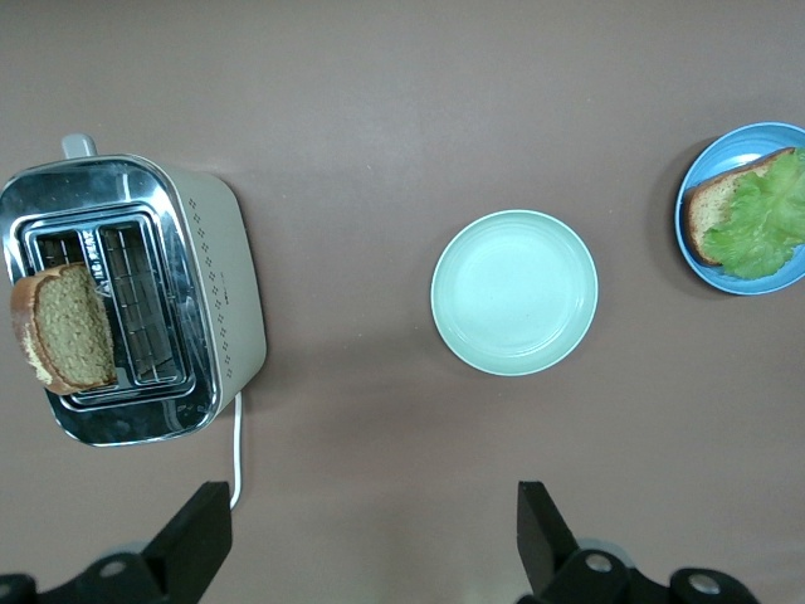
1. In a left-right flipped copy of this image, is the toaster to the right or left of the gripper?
right
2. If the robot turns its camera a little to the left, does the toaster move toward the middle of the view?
yes
